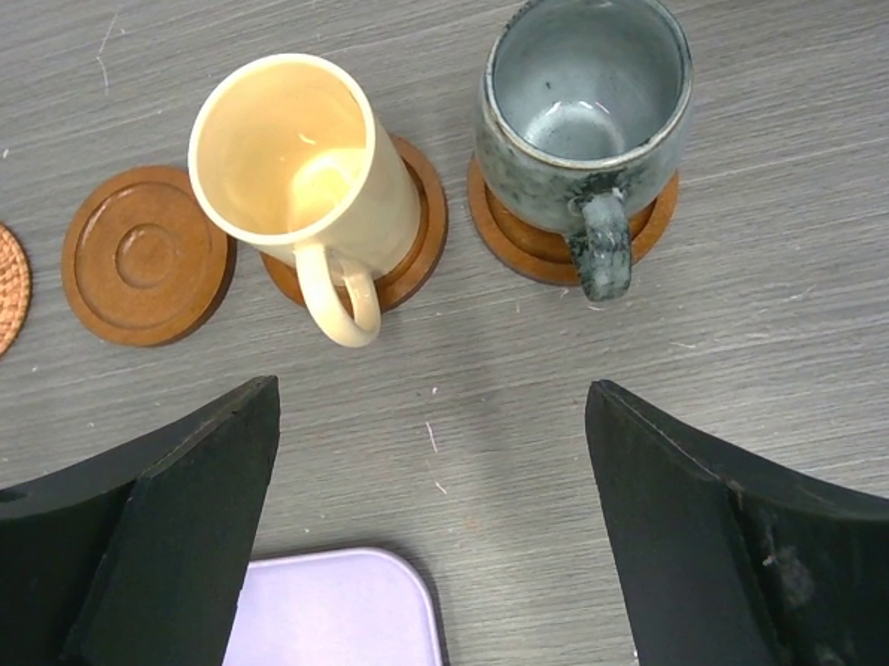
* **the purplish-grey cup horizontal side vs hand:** Right
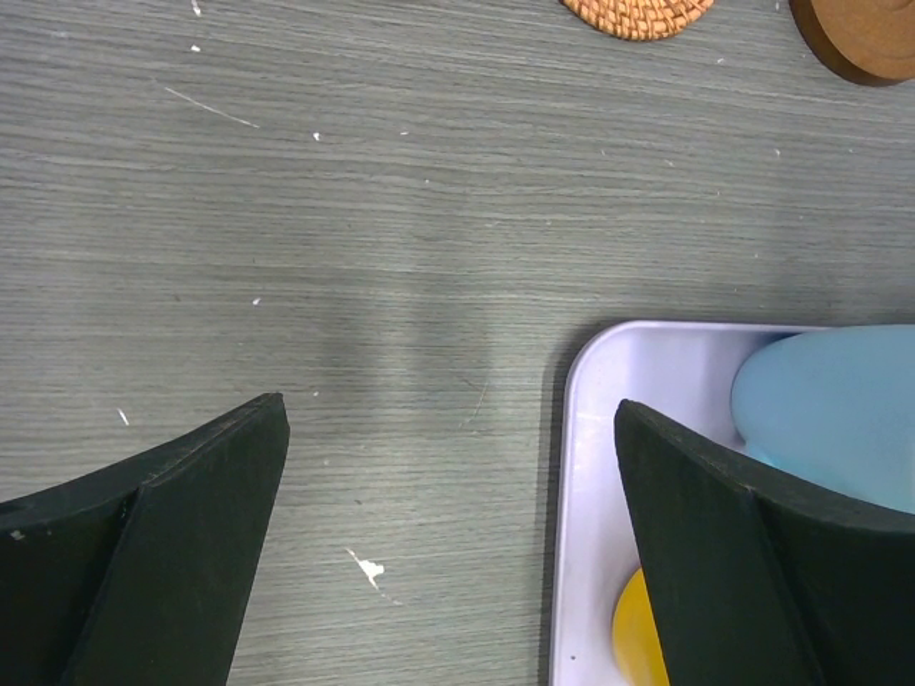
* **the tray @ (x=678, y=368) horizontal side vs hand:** Right
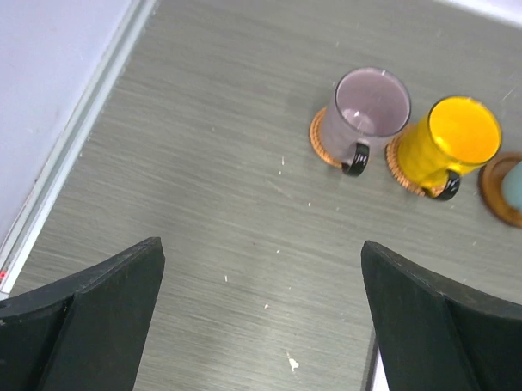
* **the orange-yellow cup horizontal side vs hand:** Right
